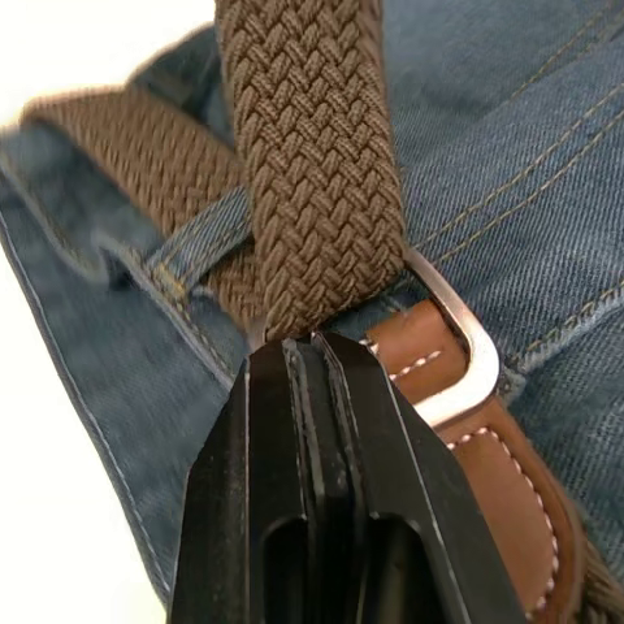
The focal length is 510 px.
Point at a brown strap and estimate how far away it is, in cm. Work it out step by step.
Pixel: (303, 70)
Edges: (244, 169), (391, 153)
Apparent span = sqrt((391 - 244)^2 + (169 - 153)^2) = 148 px
Actual span ≈ 2.7 cm
Distance from the camera = focal length * actual span / apparent span = 510 * 2.7 / 148 = 9.3 cm
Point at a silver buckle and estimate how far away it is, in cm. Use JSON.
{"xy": [462, 397], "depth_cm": 8.3}
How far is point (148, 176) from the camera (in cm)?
14.3
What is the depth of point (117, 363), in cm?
14.9
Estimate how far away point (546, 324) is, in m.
0.097
